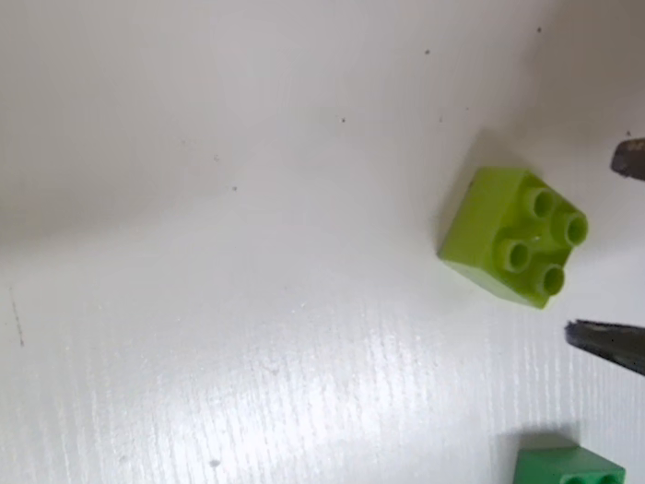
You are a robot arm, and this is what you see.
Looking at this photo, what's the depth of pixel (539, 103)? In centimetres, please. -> 22.5cm.
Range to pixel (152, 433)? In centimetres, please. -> 17.0cm.
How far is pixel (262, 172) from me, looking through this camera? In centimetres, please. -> 17.8cm.
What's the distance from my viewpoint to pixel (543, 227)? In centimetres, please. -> 20.6cm.
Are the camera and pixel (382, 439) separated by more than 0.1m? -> Yes.
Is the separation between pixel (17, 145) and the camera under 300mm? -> Yes.
